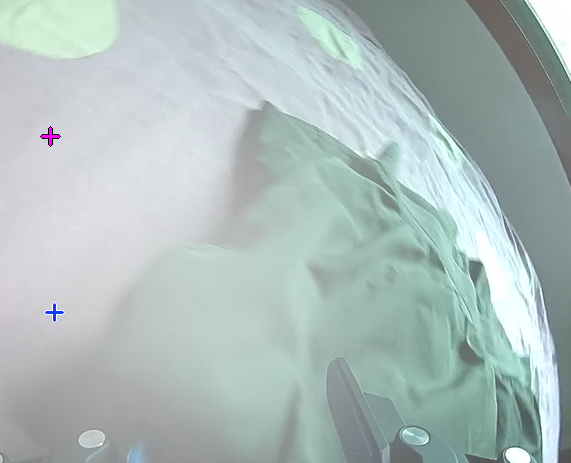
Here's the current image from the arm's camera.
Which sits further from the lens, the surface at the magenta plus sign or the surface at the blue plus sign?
surface at the magenta plus sign
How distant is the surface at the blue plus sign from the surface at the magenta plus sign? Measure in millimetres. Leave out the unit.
73
